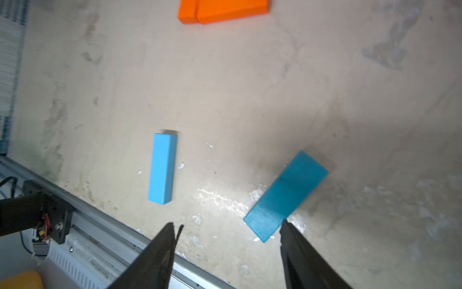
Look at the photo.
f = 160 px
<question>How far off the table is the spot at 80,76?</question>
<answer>0.000 m.</answer>
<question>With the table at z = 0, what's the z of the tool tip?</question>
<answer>0.090 m.</answer>
